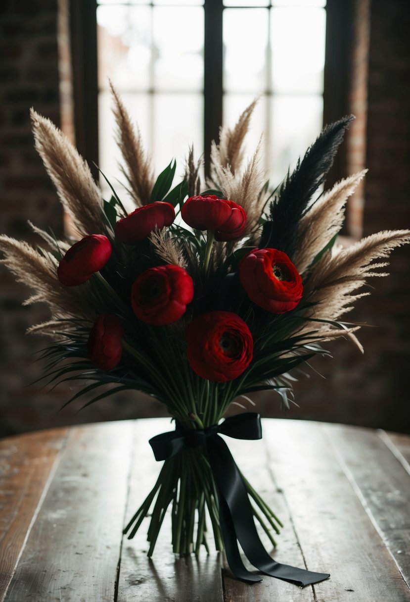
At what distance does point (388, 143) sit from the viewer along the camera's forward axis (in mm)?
3055

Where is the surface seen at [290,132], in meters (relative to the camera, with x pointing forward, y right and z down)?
(3.33, 0.44, -0.86)

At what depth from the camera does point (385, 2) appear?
9.73 feet

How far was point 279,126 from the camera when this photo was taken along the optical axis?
333 centimetres

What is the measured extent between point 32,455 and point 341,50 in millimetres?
2559

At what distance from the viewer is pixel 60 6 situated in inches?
118

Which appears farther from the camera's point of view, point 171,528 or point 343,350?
point 343,350

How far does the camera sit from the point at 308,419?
3.22 meters

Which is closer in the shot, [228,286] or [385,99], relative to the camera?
[228,286]

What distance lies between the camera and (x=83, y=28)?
10.6 feet

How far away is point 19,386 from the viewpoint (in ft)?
10.4

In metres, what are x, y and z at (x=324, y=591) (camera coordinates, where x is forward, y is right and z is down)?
(1.03, 0.19, 0.46)

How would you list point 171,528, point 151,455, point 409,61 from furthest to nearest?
1. point 409,61
2. point 151,455
3. point 171,528

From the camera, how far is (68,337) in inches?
45.2

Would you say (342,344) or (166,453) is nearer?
(166,453)

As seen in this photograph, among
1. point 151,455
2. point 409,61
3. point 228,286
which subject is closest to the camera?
point 228,286

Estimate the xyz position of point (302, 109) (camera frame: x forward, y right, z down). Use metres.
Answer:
(3.31, 0.50, -0.97)

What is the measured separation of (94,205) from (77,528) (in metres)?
0.61

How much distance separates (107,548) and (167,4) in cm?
279

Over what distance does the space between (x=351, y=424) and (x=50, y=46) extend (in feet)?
7.60

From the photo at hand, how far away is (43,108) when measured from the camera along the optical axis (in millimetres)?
3049

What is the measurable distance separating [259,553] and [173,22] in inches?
110

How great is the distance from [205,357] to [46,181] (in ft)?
7.79
